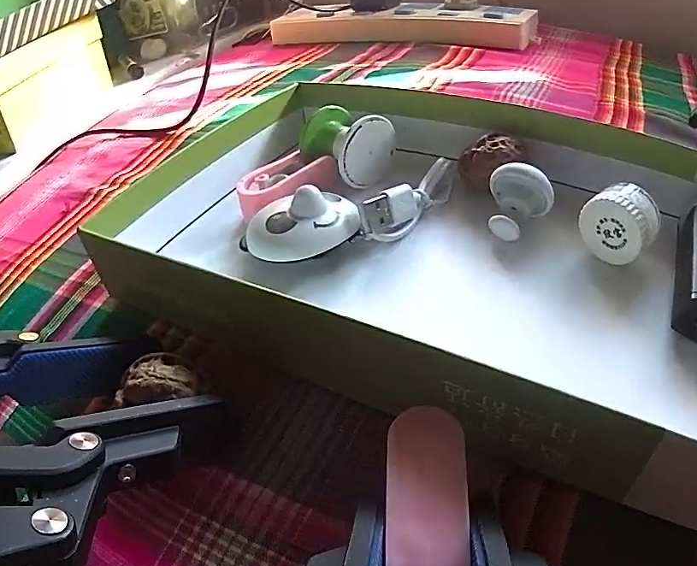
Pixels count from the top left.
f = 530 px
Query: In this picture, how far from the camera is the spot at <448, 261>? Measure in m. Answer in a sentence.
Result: In camera coordinates, the spot at <448, 261> has a depth of 0.191m.
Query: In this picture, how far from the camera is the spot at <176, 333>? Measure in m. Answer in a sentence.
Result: In camera coordinates, the spot at <176, 333> has a depth of 0.187m.
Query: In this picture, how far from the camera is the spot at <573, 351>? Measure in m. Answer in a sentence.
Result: In camera coordinates, the spot at <573, 351> has a depth of 0.151m.
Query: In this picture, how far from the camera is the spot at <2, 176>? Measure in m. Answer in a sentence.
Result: In camera coordinates, the spot at <2, 176> has a depth of 0.398m.
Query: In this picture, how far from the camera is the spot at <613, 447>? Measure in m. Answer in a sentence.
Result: In camera coordinates, the spot at <613, 447> has a depth of 0.099m.
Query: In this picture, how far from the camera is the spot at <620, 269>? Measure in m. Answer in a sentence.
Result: In camera coordinates, the spot at <620, 269> has a depth of 0.175m.
